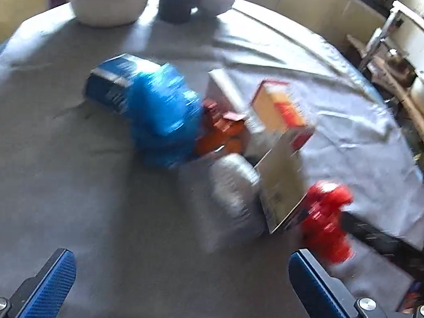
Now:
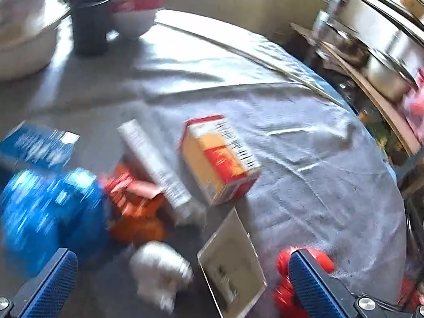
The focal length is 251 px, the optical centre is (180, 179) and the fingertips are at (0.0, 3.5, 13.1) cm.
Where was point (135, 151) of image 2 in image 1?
[223, 90]
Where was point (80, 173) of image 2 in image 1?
[186, 88]
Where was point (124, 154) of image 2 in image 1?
[210, 94]
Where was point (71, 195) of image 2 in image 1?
[180, 98]
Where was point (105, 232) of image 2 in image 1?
[195, 141]
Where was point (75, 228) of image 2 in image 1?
[178, 125]
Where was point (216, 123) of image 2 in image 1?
[284, 87]
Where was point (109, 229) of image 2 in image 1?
[199, 139]
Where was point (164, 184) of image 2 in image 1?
[246, 114]
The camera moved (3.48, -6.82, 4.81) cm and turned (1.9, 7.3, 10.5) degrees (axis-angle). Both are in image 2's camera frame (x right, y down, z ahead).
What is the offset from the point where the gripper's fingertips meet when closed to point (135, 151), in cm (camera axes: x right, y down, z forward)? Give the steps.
In image 1: (223, 90)
Lens distortion: too large to triangulate
Depth ≈ 22.3 cm
Right of the camera = (x − centre x) × depth / focal length = (135 − 180) × 22.3 / 251 = -4.0 cm
Down from the camera = (y − centre y) × depth / focal length = (151 − 179) × 22.3 / 251 = -2.5 cm
From the fingertips = (right, down, depth) − fingertips = (-4.0, -2.5, 22.3) − (0.0, 3.5, 13.1) = (-4.0, -6.0, 9.2) cm
Between the fingers? no
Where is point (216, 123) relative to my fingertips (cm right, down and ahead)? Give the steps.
In image 1: (284, 87)
Lens distortion: too large to triangulate
Depth ≈ 25.2 cm
Right of the camera = (x − centre x) × depth / focal length = (216 − 180) × 25.2 / 251 = 3.6 cm
Down from the camera = (y − centre y) × depth / focal length = (123 − 179) × 25.2 / 251 = -5.6 cm
From the fingertips = (right, down, depth) − fingertips = (3.6, -5.6, 25.2) − (0.0, 3.5, 13.1) = (3.6, -9.1, 12.1) cm
Between the fingers? no
